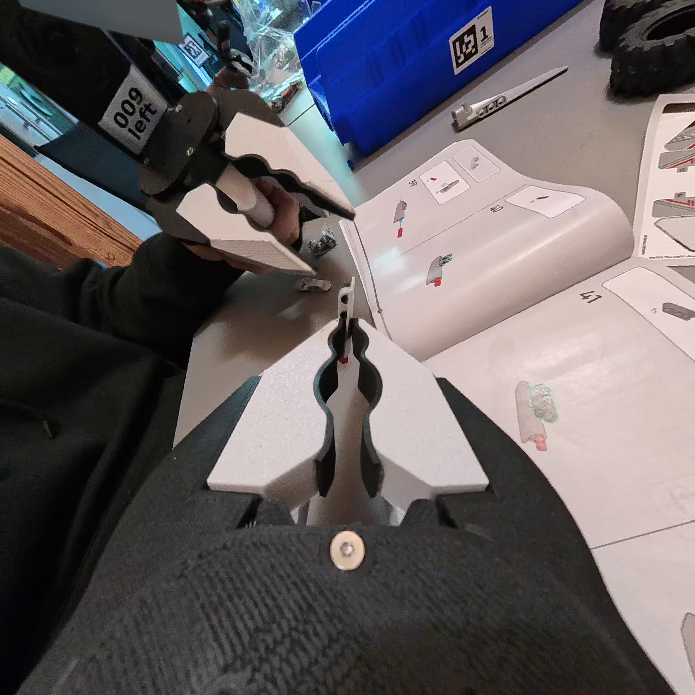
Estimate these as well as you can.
[INFO] closer to viewer the booklet @ x=489, y=233 vs the long grey panel @ x=508, y=97: booklet
[INFO] lens-to-spot at pixel x=682, y=16 distance (centimetres): 18
[INFO] range delta the spot at pixel x=113, y=211 minus the spot at pixel x=456, y=538 (centimetres): 280
[INFO] viewer distance to the spot at pixel x=519, y=304 (centimetres): 15
[INFO] direct distance the long grey panel @ x=508, y=97–the booklet @ x=489, y=233 (centimetres): 17
[INFO] depth reading for the spot at pixel x=665, y=70 (centimetres): 17
